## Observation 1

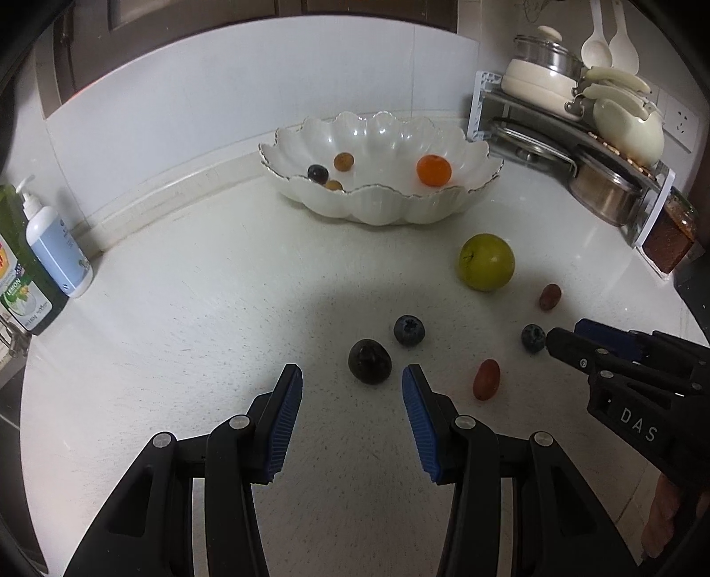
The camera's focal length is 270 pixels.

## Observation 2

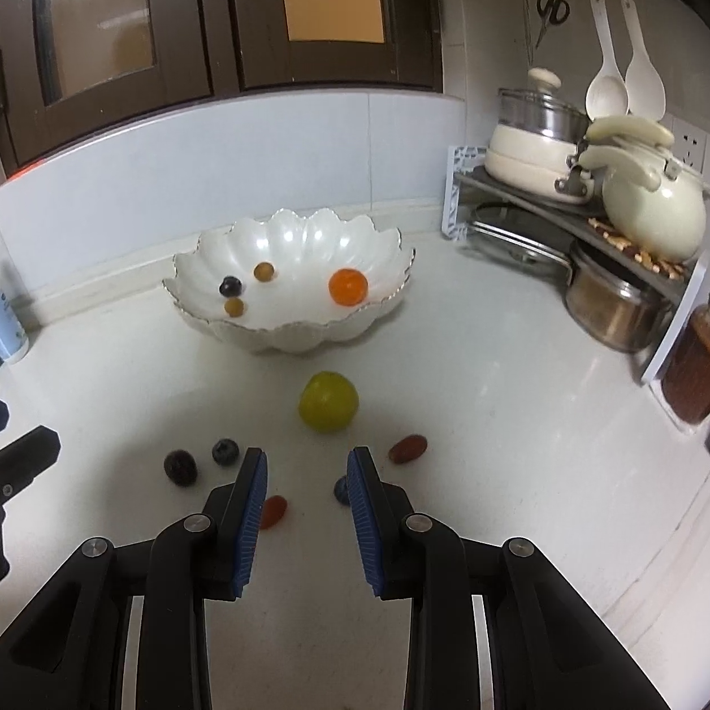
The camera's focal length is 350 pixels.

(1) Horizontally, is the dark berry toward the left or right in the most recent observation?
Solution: left
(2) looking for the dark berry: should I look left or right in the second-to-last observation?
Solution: right
